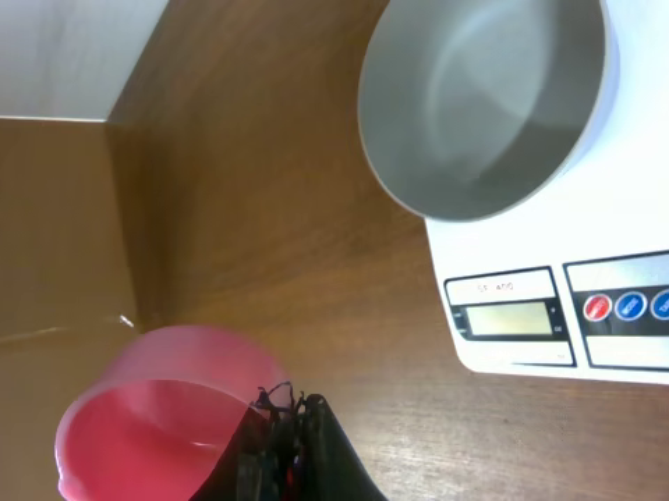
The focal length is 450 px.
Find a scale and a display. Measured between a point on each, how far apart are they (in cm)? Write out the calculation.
Scale: pixel (594, 280), depth ≈ 22.1 cm
Display: pixel (519, 319), depth ≈ 25.7 cm
Gap in the image plane ≈ 3.2 cm
Depth gap = 25.7 - 22.1 = 3.6 cm
Total distance = √(gap in the image plane² + depth gap²) = √(3.2² + 3.6²) = 4.8 cm
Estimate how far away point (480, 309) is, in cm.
27.5
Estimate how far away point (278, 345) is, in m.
0.500
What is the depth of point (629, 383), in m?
0.232
